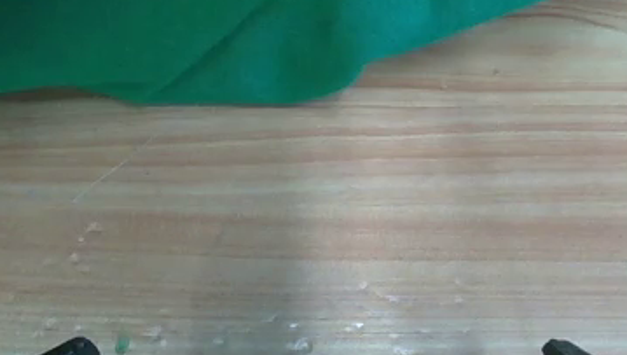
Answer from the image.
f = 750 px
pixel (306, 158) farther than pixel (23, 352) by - 2.9 cm.
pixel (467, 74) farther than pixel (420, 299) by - 3.1 cm.
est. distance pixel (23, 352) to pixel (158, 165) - 5.8 cm.
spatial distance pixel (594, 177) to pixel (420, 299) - 6.5 cm.
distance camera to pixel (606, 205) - 20.8 cm.
